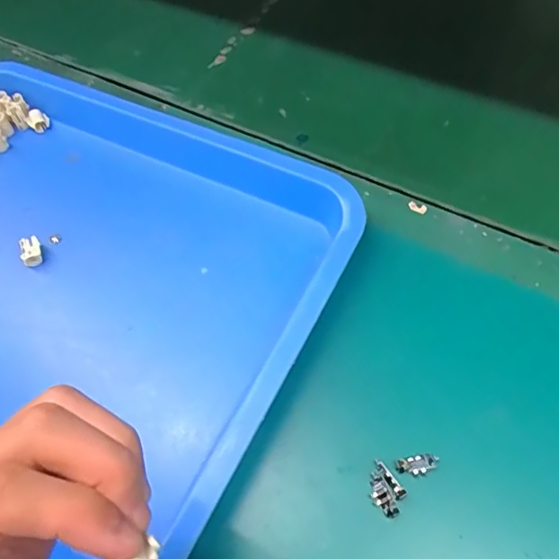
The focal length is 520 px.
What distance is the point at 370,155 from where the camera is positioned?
1.560 ft

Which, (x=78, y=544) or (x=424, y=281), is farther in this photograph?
(x=424, y=281)

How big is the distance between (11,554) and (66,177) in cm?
33.6

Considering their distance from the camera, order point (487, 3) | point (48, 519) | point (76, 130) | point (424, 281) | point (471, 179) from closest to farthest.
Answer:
point (48, 519) → point (424, 281) → point (471, 179) → point (76, 130) → point (487, 3)

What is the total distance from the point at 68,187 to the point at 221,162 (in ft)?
0.455

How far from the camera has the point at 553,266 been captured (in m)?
0.399

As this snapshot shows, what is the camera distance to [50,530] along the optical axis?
14.9 cm

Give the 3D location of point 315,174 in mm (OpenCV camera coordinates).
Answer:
(29, -85, 417)

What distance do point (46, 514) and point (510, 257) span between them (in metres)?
0.368

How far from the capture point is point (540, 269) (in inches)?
15.72

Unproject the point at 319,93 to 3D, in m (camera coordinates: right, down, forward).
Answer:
(0.040, -0.184, 0.510)

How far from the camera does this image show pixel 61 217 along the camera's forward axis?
443 millimetres

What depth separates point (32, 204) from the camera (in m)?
0.451

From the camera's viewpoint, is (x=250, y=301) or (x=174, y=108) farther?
(x=174, y=108)

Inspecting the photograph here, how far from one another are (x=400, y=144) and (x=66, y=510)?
1.357 ft

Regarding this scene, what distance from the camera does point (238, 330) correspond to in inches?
16.20

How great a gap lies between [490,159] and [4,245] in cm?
43.1

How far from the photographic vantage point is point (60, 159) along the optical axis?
477mm

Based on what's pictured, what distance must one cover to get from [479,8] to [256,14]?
13.93 inches

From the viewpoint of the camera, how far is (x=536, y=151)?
1.540 ft

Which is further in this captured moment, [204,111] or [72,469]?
[204,111]

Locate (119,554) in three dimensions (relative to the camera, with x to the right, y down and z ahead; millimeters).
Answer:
(-47, 82, 155)

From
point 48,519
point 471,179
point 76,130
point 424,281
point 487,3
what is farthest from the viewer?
point 487,3
